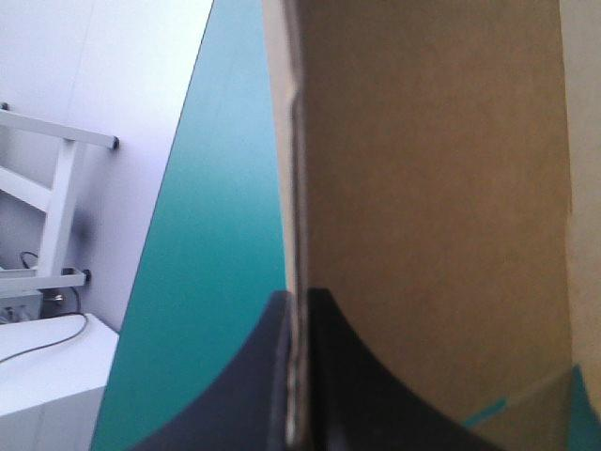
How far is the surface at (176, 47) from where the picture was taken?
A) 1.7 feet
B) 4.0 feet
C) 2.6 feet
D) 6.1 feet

D) 6.1 feet

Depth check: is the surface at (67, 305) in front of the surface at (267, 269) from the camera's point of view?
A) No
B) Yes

A) No

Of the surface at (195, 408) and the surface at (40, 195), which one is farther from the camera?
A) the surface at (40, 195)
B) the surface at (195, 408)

A) the surface at (40, 195)

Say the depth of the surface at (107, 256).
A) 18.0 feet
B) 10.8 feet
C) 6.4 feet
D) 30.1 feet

C) 6.4 feet

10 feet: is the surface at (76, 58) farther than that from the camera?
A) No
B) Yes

A) No

